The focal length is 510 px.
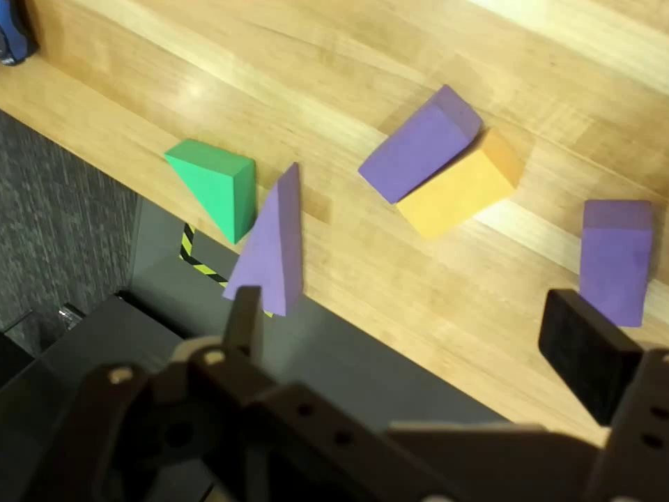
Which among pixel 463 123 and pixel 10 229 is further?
pixel 10 229

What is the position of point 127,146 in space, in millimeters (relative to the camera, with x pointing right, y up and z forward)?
(-208, 106, 505)

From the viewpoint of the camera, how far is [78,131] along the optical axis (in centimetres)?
52.5

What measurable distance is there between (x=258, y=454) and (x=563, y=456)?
5.3 centimetres

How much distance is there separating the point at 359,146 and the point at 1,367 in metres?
3.09

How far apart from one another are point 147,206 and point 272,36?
6.059ft

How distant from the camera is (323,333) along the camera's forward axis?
2089mm

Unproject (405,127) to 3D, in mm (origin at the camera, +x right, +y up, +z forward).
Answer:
(46, 80, 336)

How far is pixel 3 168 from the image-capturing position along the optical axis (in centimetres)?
238.9

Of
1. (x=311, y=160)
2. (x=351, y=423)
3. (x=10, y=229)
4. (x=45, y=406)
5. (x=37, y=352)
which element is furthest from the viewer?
(x=37, y=352)

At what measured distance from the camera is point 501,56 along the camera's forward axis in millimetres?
325

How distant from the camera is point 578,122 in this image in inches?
12.89

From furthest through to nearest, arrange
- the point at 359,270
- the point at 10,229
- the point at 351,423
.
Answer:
the point at 10,229 > the point at 359,270 > the point at 351,423

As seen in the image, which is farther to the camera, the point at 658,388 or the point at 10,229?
the point at 10,229

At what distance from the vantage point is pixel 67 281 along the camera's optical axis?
2.71 m

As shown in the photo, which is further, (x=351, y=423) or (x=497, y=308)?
(x=497, y=308)

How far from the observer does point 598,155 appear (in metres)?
0.33

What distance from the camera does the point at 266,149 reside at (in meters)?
0.44

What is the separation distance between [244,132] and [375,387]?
72.73 inches

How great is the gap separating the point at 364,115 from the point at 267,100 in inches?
3.27

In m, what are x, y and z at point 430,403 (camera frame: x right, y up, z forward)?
(0.377, -0.603, 2.045)

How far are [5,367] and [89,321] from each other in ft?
2.88

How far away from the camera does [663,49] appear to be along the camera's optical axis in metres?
0.29
